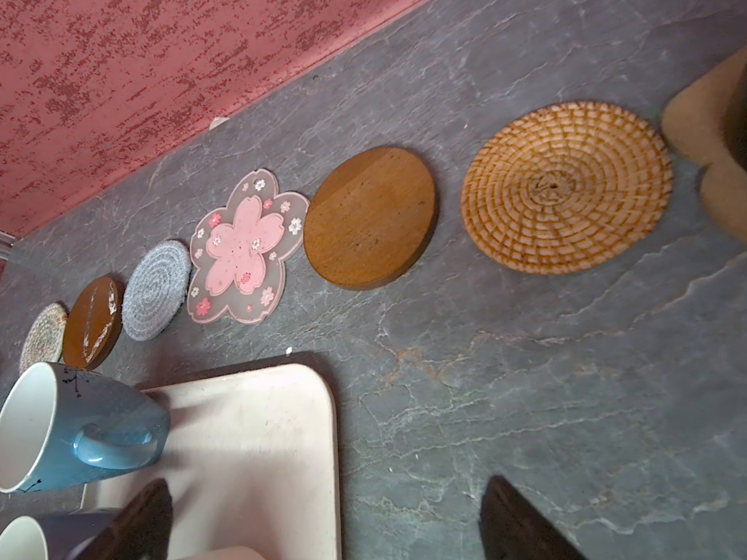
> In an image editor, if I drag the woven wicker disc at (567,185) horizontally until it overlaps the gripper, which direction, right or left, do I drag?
left
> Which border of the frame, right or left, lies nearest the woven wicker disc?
right
